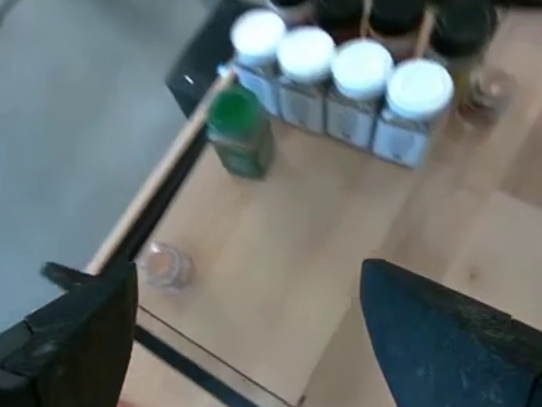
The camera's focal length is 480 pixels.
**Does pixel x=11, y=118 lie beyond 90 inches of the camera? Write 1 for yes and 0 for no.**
0

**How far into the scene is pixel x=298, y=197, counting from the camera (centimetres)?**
46.3 centimetres

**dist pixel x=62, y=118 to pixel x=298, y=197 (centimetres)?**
131.8 centimetres

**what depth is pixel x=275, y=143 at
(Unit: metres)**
0.483 metres

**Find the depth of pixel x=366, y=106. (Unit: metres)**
0.391 metres

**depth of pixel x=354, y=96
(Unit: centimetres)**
38.0 centimetres

